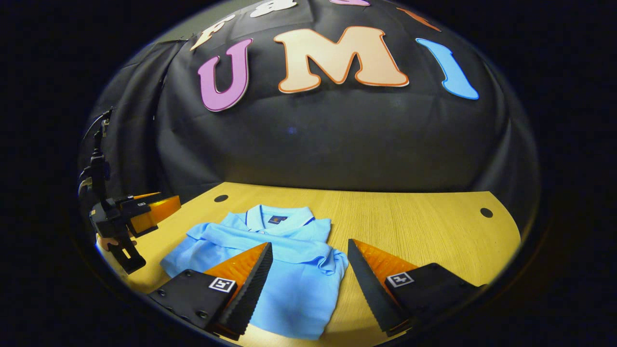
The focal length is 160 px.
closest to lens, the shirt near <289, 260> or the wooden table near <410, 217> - The shirt.
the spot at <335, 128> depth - 38.5cm.
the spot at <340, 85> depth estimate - 32.7cm.
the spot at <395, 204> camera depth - 35.0cm.
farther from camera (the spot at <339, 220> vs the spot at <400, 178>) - The spot at <400, 178>.
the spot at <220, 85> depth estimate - 37.4cm.
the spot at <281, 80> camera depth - 34.9cm.
